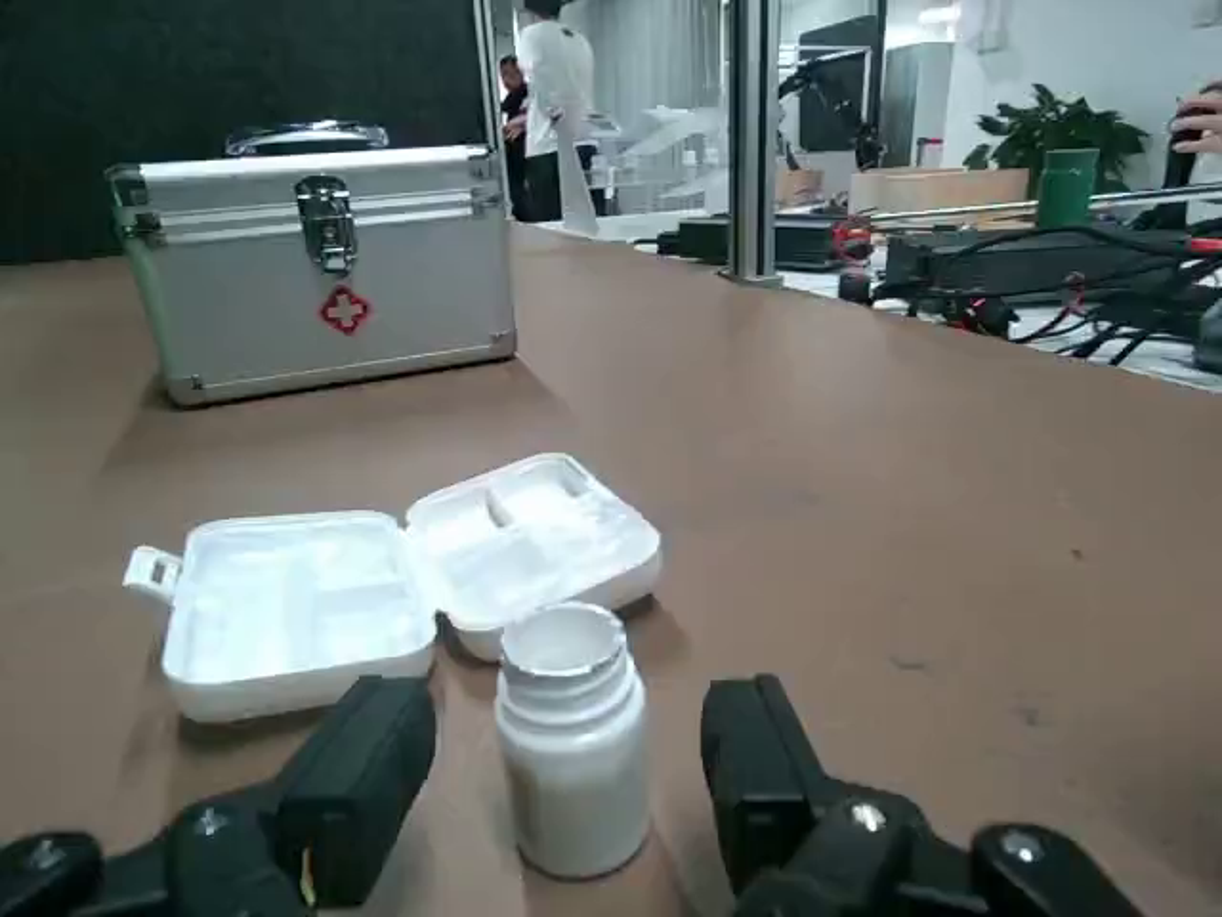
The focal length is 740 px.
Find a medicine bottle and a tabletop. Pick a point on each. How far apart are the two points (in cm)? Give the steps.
Medicine bottle: pixel (566, 736), depth ~ 14.9 cm
Tabletop: pixel (919, 535), depth ~ 29.7 cm
Offset across the image ~ 13.5 cm
Depth offset = 29.7 - 14.9 = 14.8 cm
Straight-line distance = sqrt(offset across the image**2 + depth offset**2) = sqrt(13.5**2 + 14.8**2) = 20.0 cm
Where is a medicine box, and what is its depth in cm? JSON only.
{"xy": [392, 581], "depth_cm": 25.9}
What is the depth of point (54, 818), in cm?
18.8
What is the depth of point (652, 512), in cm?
33.0
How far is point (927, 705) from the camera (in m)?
0.21
